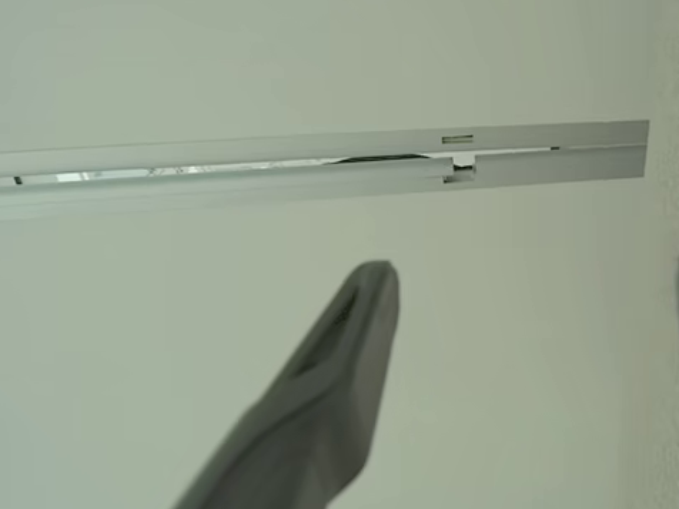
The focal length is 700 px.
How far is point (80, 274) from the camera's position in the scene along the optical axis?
958mm

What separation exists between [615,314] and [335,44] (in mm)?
492

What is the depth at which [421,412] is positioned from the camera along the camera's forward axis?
1026 mm

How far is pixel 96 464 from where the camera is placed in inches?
45.14

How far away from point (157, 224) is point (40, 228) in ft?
0.443

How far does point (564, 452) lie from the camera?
3.411 feet

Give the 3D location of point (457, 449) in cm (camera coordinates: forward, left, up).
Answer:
(105.8, -17.8, -29.4)

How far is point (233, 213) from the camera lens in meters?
0.883

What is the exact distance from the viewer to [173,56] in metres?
0.784

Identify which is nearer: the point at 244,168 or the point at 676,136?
the point at 676,136

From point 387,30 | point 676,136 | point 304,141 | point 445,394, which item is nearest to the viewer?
point 676,136

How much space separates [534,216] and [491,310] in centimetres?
15.1

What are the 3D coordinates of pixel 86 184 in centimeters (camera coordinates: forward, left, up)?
(87.2, 27.4, 8.0)

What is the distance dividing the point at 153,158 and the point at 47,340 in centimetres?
32.1

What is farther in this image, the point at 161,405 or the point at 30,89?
the point at 161,405

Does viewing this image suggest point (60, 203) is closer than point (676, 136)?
No

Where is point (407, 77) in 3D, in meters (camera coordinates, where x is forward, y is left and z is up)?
(0.759, -0.074, 0.191)

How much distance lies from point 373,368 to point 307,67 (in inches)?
27.75

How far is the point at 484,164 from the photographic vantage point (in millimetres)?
803

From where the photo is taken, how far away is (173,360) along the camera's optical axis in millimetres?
1017

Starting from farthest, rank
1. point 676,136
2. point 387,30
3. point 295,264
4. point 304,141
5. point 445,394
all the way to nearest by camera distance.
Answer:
point 445,394, point 295,264, point 304,141, point 387,30, point 676,136

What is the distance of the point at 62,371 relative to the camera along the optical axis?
105.2cm

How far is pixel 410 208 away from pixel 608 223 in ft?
0.802
